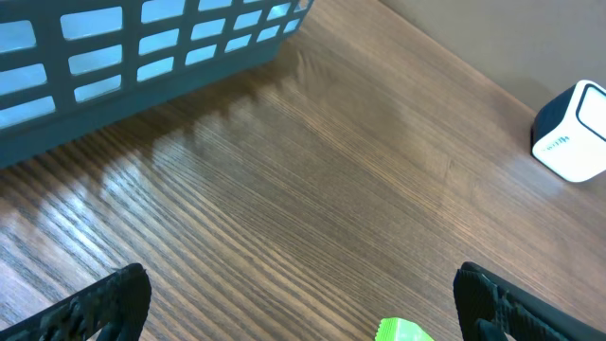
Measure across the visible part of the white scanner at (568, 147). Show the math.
True size ≈ 13.7 cm
Edges: (568, 88), (568, 181)
Size in pixels = 181 − 88 = 93 px
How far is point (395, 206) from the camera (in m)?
0.288
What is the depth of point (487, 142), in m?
0.419
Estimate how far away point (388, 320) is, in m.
0.214
